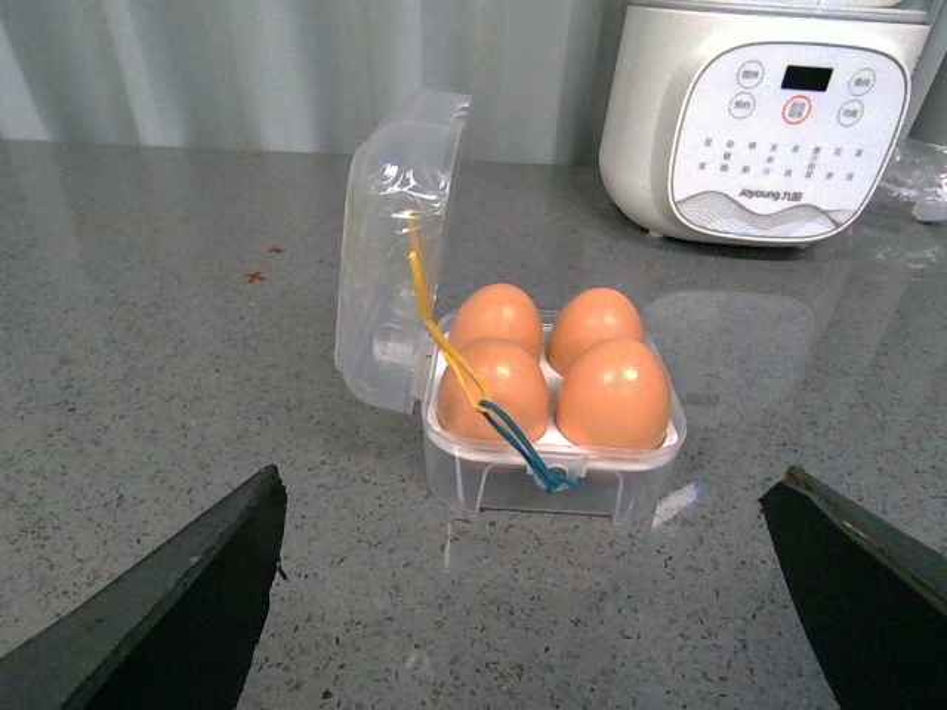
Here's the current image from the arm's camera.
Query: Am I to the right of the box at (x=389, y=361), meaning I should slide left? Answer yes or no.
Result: yes
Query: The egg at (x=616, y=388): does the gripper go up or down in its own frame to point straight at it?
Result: down
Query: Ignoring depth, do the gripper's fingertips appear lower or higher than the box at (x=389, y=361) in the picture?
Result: lower
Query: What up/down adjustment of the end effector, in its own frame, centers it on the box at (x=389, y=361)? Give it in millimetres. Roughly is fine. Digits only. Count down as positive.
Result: 29
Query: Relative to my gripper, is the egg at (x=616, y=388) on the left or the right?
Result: right
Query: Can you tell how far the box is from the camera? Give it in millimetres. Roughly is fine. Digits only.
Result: 199
